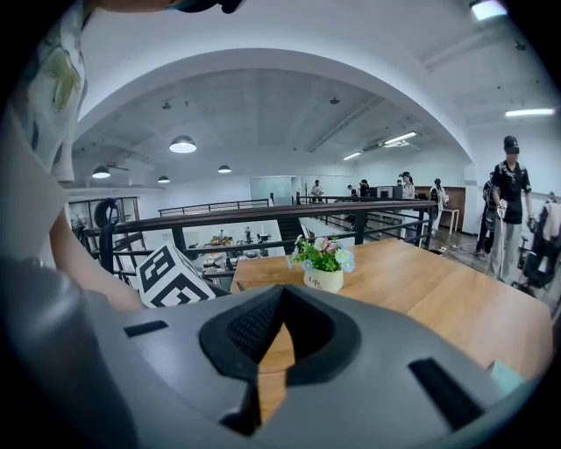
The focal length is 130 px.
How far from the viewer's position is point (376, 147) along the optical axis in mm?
3697

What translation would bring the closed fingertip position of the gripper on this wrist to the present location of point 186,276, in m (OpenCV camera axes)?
(-0.111, 0.014, 0.027)

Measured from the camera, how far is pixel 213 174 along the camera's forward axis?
4653mm

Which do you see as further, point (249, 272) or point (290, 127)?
point (290, 127)

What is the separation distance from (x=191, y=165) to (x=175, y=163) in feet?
2.207

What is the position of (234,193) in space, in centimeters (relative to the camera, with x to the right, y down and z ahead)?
(-197.6, -115.9, 516.3)

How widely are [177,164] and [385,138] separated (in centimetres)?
750.9

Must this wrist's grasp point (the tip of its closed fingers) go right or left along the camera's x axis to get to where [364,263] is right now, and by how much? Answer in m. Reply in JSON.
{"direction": "right", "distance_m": 0.362}

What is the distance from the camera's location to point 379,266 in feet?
1.557

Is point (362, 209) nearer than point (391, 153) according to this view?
Yes

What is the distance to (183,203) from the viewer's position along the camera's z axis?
4.885 meters

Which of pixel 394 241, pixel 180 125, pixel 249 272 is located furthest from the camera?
pixel 180 125

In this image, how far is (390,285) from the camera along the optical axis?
35.1 cm

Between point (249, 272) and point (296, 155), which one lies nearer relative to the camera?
point (249, 272)

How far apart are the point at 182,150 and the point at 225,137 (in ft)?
7.284

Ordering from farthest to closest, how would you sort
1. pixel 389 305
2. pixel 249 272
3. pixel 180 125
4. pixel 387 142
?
pixel 387 142 → pixel 180 125 → pixel 249 272 → pixel 389 305

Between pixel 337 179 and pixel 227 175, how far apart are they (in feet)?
15.260

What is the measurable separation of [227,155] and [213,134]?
42.51 inches

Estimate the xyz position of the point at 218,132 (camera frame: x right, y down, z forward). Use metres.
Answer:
(-1.974, -2.734, 3.396)

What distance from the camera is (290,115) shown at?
9.904 ft

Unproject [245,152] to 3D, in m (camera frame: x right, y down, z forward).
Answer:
(-1.391, -2.613, 4.548)

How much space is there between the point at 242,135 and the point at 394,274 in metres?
4.902

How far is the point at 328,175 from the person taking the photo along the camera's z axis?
17.803ft

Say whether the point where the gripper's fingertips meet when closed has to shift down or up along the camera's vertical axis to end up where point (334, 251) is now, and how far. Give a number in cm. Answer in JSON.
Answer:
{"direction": "down", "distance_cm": 2.8}

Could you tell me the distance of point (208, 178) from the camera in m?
4.671

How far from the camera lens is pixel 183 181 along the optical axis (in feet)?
14.754

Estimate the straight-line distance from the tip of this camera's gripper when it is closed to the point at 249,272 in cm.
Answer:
44.4
